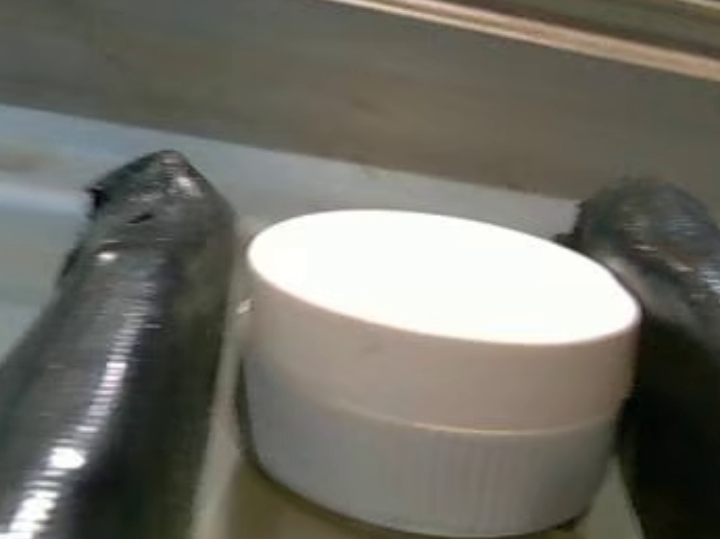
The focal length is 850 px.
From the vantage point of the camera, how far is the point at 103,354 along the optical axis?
2.42 inches

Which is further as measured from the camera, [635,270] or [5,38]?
[5,38]

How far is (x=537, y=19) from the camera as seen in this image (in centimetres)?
14.0

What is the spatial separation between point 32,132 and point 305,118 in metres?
0.045

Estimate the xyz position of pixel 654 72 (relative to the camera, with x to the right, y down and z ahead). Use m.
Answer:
(0.048, -0.032, 0.135)

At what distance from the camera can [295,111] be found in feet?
0.449

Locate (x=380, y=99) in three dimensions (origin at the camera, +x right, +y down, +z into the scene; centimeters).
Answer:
(0.3, -2.8, 13.7)

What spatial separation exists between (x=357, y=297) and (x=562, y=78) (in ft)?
0.262

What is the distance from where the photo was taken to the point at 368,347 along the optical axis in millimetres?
68

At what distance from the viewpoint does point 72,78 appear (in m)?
0.133

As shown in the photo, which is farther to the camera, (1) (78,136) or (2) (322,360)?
(1) (78,136)

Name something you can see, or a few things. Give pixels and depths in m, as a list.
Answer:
- white-capped jar [435, 358]: 0.067 m

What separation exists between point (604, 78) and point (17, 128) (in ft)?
0.316

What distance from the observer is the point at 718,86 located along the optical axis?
136 mm

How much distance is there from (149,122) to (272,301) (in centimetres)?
7.4

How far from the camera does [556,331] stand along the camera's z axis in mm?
69

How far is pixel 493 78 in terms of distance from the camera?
13.5 cm

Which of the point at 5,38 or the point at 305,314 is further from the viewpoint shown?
the point at 5,38
